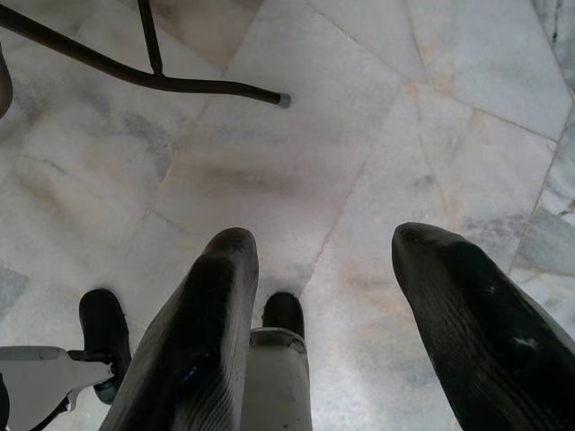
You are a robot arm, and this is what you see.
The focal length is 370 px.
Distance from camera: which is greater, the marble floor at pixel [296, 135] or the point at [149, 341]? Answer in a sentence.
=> Of the pair the marble floor at pixel [296, 135] and the point at [149, 341], the one farther out is the marble floor at pixel [296, 135].
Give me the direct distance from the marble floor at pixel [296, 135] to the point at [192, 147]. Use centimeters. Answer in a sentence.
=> The distance from the marble floor at pixel [296, 135] to the point at [192, 147] is 19.8 cm.
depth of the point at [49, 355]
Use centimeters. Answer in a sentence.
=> Looking through the camera, the point at [49, 355] is about 42.8 cm away.
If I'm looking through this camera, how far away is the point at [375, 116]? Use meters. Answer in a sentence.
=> The point at [375, 116] is at a depth of 0.692 m.
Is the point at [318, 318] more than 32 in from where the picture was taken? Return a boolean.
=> false
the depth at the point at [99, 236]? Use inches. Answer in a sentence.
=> The point at [99, 236] lies at roughly 26.1 in from the camera.
